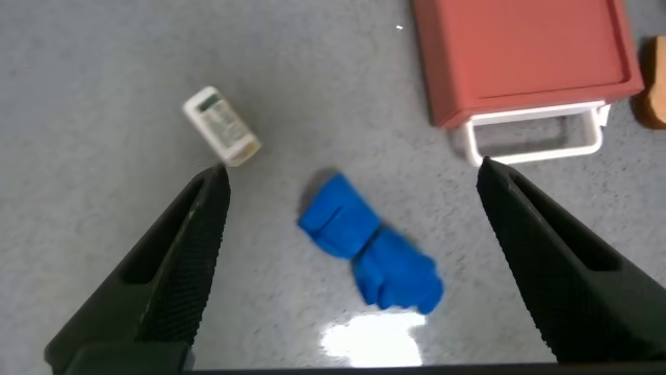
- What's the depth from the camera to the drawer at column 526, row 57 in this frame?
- 347 mm.
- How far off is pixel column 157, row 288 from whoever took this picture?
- 72 mm.
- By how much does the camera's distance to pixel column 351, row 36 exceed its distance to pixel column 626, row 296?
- 354 mm.
